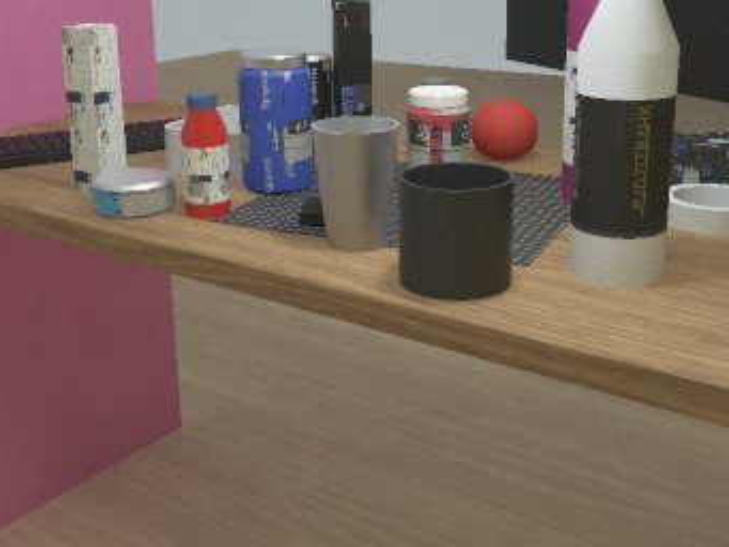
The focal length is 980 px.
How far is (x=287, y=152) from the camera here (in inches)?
40.51

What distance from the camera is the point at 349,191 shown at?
843mm

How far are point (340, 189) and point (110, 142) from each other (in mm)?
335

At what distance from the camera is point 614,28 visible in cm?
72.7

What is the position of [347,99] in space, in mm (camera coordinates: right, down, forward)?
(-19, -194, 1069)

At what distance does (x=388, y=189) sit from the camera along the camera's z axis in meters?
0.858

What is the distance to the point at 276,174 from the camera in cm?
103.4

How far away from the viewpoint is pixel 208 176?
956 mm

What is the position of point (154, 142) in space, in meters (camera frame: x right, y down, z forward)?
(-0.274, -0.172, 1.257)

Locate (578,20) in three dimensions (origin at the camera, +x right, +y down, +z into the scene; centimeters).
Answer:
(20.8, -24.7, 94.0)

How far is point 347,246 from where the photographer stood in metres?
0.868

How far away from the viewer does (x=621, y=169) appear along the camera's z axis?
0.753m

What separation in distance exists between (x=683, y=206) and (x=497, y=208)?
0.848 ft

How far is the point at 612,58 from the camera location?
28.67 inches
